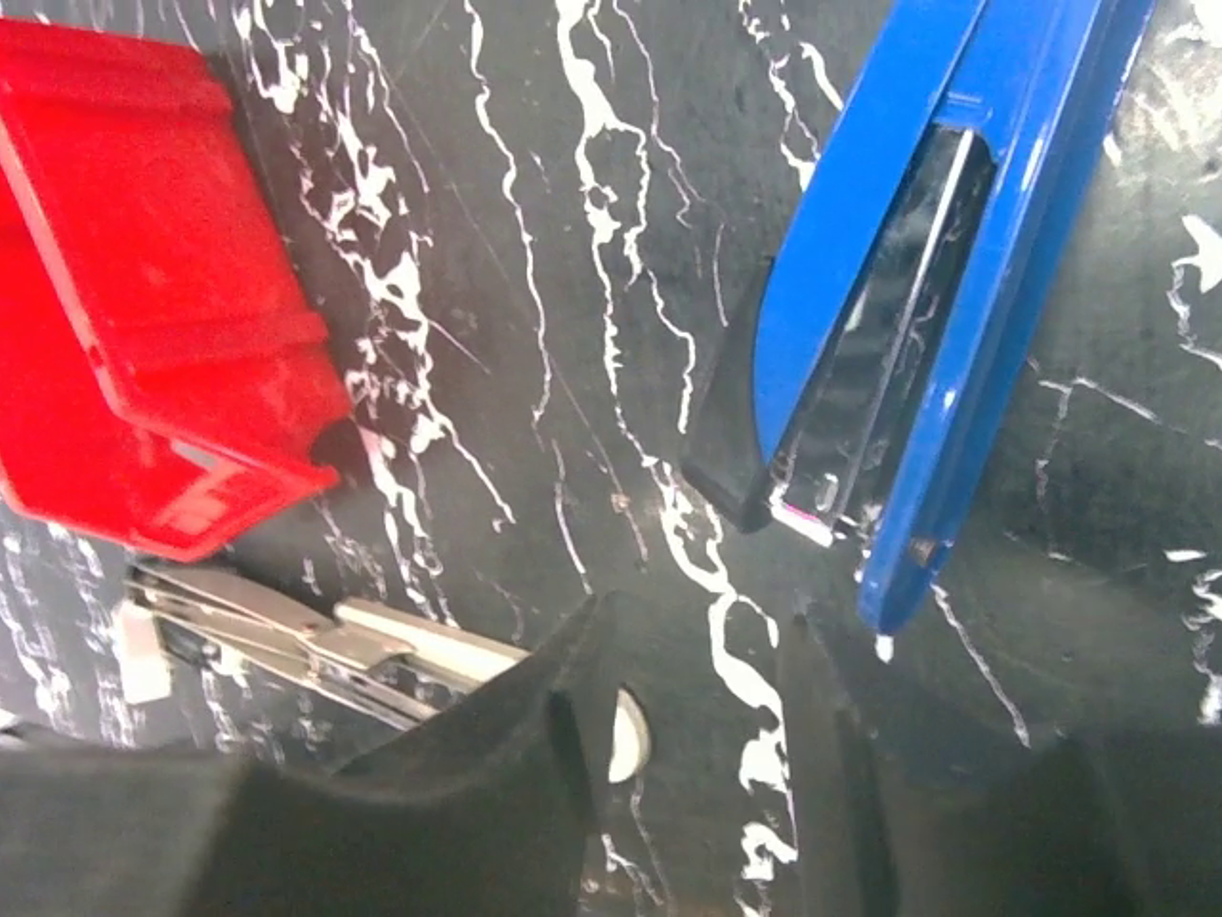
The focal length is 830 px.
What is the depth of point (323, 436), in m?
0.327
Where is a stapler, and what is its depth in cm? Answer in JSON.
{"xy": [854, 400], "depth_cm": 17.9}
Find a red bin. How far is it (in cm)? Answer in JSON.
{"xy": [105, 287], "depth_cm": 24.8}
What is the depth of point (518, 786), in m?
0.075
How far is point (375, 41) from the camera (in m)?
0.260
